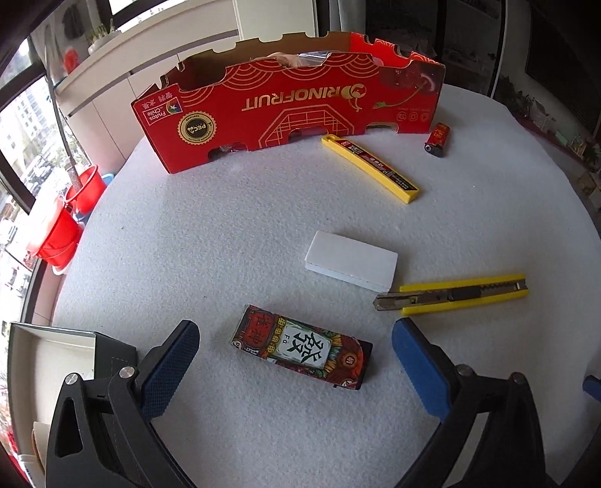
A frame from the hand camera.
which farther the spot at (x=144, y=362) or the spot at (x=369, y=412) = The spot at (x=369, y=412)
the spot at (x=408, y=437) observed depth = 7.6 cm
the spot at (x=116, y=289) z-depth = 13.3 cm
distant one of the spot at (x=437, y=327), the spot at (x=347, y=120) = The spot at (x=347, y=120)
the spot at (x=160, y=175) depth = 20.3 cm
